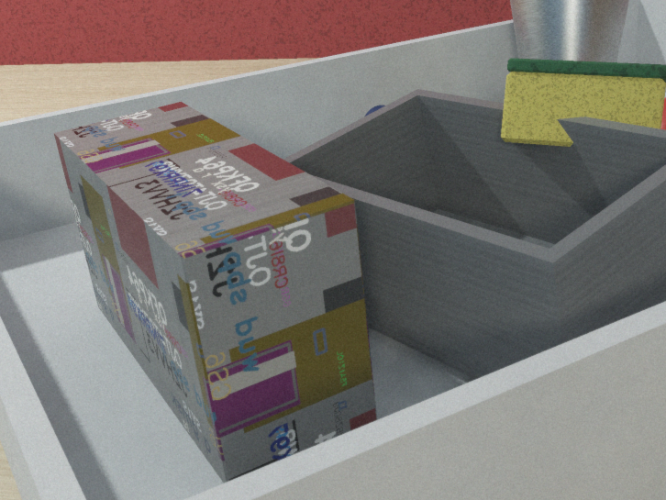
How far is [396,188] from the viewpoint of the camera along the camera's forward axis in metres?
0.473

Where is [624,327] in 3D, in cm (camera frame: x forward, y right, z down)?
(26.9, 8.9, 2.4)

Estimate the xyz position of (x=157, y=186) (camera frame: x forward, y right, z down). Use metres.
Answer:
(0.340, -0.068, -0.025)

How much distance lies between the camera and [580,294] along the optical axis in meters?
0.311

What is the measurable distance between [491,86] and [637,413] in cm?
46.7

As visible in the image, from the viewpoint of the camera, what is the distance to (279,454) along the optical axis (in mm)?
329

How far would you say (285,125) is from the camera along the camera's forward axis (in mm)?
626

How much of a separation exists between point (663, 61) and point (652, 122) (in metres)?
0.406

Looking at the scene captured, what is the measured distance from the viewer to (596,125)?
0.383 m

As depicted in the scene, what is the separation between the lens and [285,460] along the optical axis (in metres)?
0.223

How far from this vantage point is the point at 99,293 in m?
0.445

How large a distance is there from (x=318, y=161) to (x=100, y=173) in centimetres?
11.6

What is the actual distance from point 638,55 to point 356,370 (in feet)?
1.817

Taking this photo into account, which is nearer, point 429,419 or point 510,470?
point 429,419

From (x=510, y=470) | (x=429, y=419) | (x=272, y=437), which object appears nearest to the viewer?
(x=429, y=419)

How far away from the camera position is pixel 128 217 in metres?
0.331

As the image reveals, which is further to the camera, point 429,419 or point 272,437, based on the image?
point 272,437

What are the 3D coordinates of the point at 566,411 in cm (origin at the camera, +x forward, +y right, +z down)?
(25.9, 6.9, 4.8)

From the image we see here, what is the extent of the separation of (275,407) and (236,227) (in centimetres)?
7.0

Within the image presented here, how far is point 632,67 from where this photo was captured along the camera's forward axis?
384 millimetres

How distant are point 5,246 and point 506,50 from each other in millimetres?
408

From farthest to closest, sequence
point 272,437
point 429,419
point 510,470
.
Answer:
point 272,437 → point 510,470 → point 429,419
